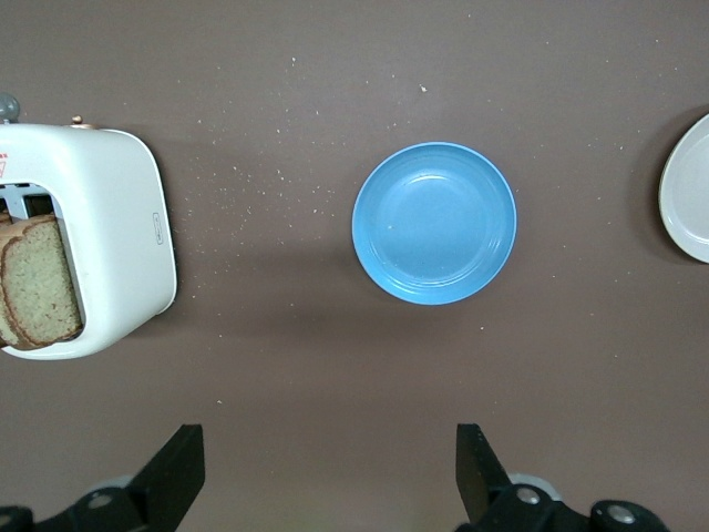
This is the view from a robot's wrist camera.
Prompt: From the camera's point of view, is the surface at (212, 183) more than 300 mm away?
Response: yes

Prompt: From the camera's point of view, is the surface at (597, 134) more than 270 mm away?
Response: yes

Prompt: From the camera's point of view, is the surface at (366, 142) more than 220 mm away?
Response: yes

Prompt: From the camera's point of view, is the surface at (21, 145) more than 700 mm away?
Response: no

Prompt: From the camera's point of view, is the surface at (390, 39) more than 680 mm away?
Response: no

Prompt: From the camera's point of view, is the surface at (367, 145) more than 1200 mm away?
Response: no

